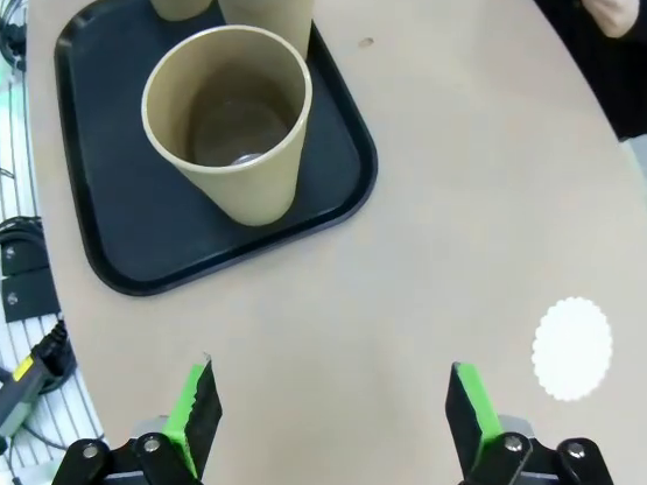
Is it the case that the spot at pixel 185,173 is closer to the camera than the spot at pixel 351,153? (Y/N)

Y

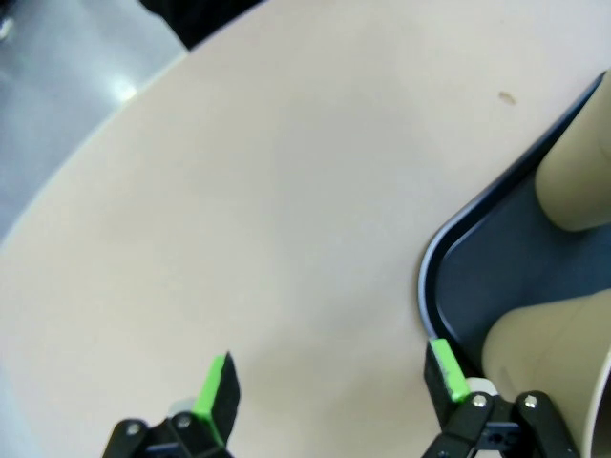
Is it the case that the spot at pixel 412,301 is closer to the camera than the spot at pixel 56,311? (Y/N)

Y

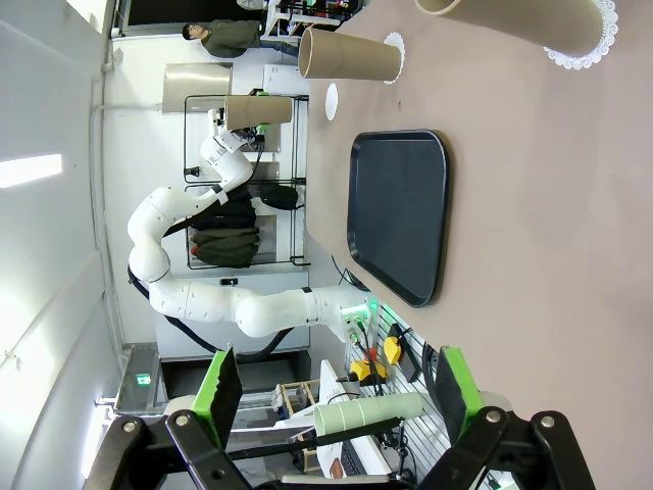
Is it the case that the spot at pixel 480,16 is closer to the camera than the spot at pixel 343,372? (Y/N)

Y

